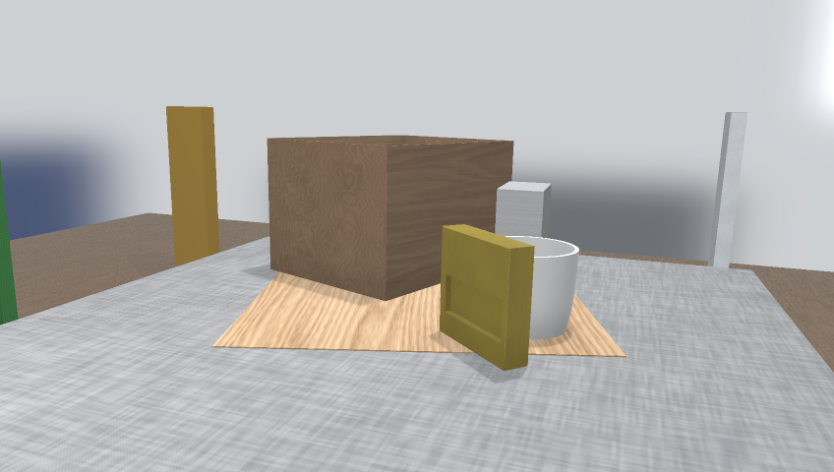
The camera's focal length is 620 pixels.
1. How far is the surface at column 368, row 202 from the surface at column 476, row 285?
around 19.8 cm
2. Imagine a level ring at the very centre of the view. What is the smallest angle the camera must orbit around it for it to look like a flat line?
around 11°
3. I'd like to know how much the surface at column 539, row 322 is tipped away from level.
around 82°
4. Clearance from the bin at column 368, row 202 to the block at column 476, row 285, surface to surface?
around 10.6 cm
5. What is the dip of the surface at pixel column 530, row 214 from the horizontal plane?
around 90°
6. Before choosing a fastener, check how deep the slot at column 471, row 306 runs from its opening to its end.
around 0.6 cm
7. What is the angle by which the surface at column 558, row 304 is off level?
around 85°
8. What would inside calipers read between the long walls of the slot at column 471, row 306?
around 3.6 cm
